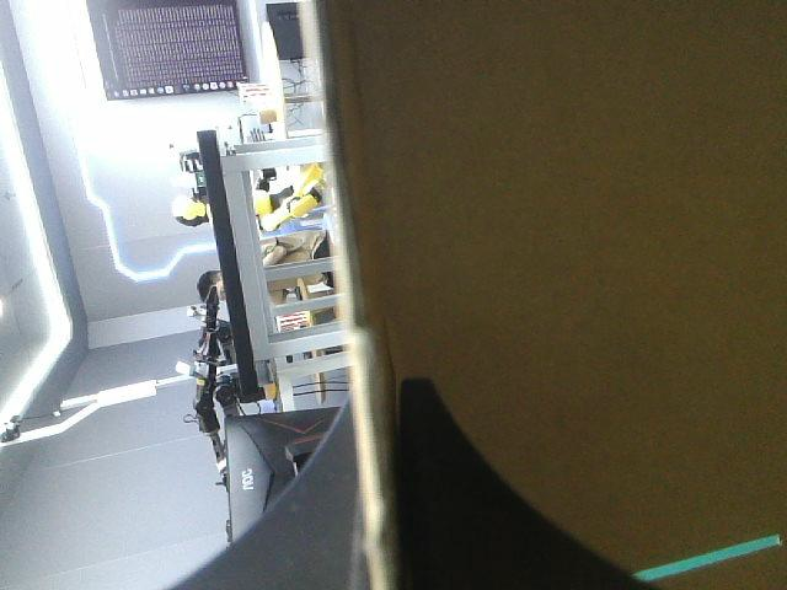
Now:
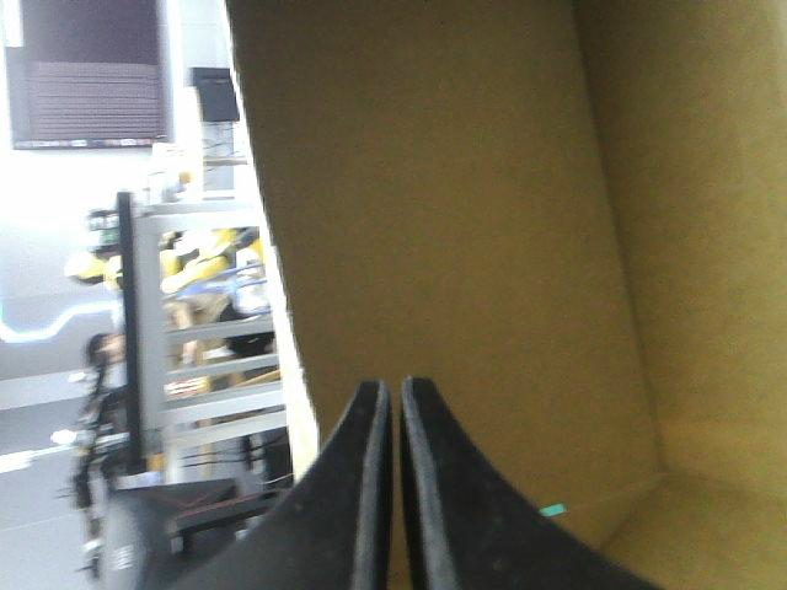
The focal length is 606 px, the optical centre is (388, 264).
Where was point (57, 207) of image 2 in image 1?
[157, 155]
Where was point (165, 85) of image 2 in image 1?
[242, 25]
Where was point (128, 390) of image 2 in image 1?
[233, 325]
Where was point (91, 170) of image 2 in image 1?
[183, 115]
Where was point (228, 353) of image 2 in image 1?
[329, 287]
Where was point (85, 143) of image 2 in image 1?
[174, 89]
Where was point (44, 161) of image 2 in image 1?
[140, 111]
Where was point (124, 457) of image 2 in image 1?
[239, 386]
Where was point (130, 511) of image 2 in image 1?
[250, 437]
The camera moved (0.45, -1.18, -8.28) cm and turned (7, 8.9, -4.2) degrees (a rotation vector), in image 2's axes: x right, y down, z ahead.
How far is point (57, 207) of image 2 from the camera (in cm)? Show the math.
In image 1: (157, 155)
Lens distortion: small
Corrected for the turn = (157, 155) rotated by (-7, -8.9, 4.2) degrees = (53, 204)
Shift in x = 53 - 57 = -4 px, too small to triangulate
Depth by eye ≈ 453.7 cm
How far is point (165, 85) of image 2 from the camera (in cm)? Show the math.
In image 1: (242, 25)
Lens distortion: small
Corrected for the turn = (242, 25) rotated by (-7, -8.9, 4.2) degrees = (162, 84)
Shift in x = 162 - 165 = -3 px, too small to triangulate
Depth by eye ≈ 502.6 cm
